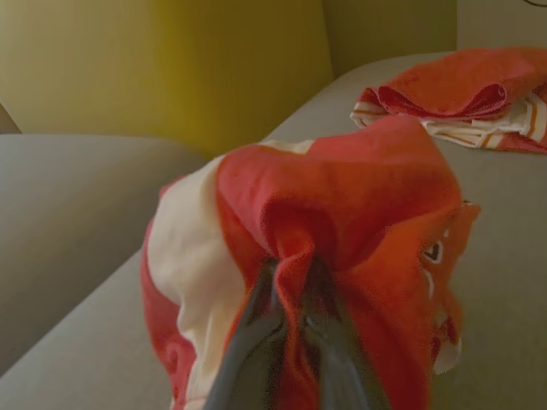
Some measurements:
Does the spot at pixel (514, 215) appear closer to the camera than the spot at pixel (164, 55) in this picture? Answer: yes
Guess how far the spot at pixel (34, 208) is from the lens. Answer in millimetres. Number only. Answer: 556
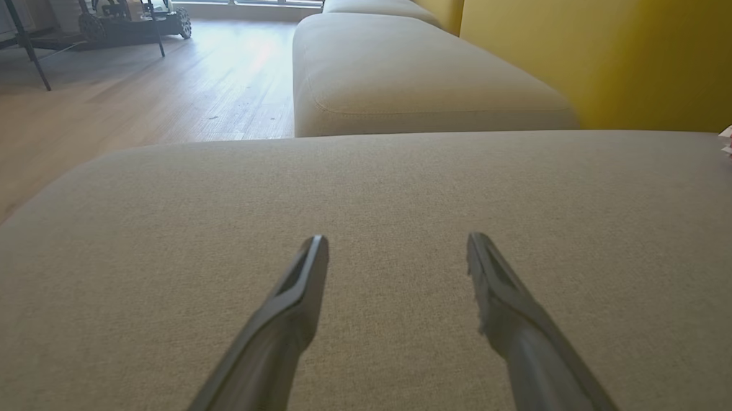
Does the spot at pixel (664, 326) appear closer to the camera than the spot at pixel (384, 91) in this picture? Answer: yes
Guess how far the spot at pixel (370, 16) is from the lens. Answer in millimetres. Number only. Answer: 1410
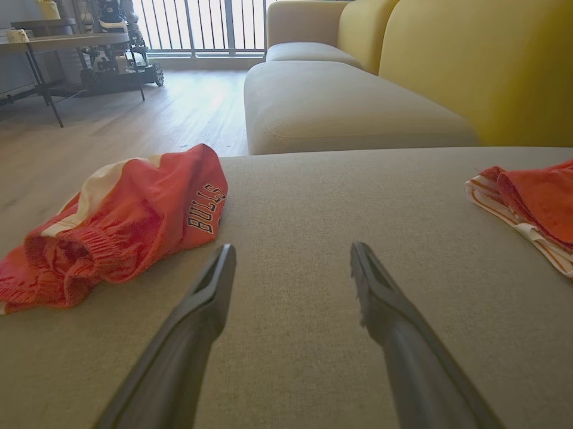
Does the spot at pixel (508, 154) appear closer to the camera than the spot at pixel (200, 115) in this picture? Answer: yes
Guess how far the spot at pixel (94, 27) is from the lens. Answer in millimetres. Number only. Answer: 2419
